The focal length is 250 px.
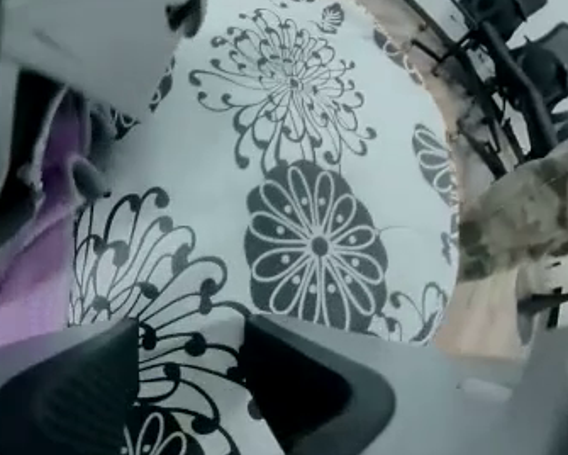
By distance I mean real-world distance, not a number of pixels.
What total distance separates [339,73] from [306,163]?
7.8 centimetres

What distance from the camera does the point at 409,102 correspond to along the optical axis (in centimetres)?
17.3

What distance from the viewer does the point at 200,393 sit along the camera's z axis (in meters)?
0.10

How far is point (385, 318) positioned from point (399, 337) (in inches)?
0.56

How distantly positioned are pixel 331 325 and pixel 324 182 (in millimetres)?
72

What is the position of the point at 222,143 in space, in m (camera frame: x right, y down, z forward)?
(-0.030, -0.043, 0.125)

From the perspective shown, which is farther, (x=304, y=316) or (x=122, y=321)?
(x=304, y=316)

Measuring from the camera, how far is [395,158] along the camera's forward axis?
6.40 inches

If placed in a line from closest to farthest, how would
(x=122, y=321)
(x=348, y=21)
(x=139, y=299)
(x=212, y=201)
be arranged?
(x=122, y=321)
(x=139, y=299)
(x=212, y=201)
(x=348, y=21)

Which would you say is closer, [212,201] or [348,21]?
[212,201]

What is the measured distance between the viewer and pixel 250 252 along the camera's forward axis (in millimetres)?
120

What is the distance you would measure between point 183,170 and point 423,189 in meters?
0.14

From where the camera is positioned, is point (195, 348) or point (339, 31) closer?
point (195, 348)

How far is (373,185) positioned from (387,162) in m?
0.02

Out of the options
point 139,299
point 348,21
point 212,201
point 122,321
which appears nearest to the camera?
point 122,321

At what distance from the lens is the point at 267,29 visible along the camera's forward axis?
0.15m

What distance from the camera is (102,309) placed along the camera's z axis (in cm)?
8.7

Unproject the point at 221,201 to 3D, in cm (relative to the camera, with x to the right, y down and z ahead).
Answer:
(-2.9, -1.2, 11.9)

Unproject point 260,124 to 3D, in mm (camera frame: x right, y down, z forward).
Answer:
(-11, -56, 136)

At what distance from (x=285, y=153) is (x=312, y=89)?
2.12 inches

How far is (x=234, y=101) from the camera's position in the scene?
133 millimetres

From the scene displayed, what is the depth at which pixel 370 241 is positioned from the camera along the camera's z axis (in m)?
0.14

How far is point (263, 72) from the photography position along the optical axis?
0.14 metres
